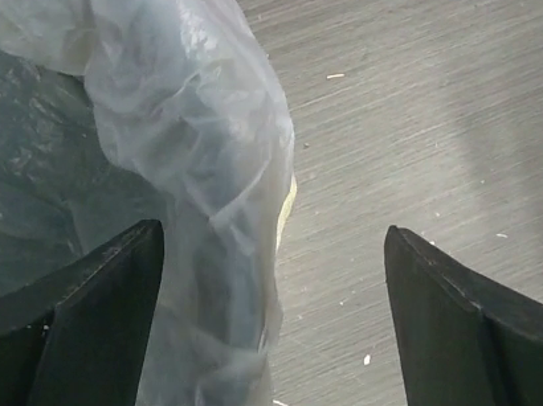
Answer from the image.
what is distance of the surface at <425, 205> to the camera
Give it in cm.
approx. 41 centimeters
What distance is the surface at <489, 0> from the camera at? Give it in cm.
approx. 38 centimeters
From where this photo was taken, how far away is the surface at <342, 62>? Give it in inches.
approx. 15 inches
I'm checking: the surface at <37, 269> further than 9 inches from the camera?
yep
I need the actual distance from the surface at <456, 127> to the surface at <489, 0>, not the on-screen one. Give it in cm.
approx. 10 centimeters
